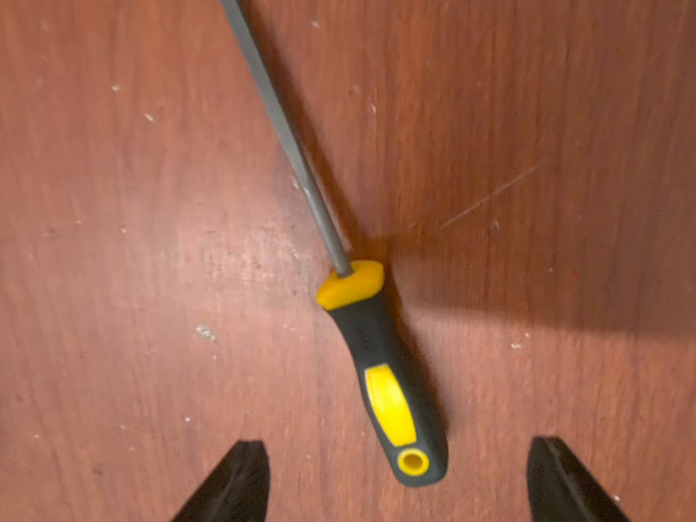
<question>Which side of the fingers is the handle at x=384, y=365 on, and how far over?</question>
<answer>Left: 0.006 m</answer>
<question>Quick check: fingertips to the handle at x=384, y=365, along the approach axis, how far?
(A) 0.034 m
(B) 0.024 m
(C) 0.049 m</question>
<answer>(B)</answer>
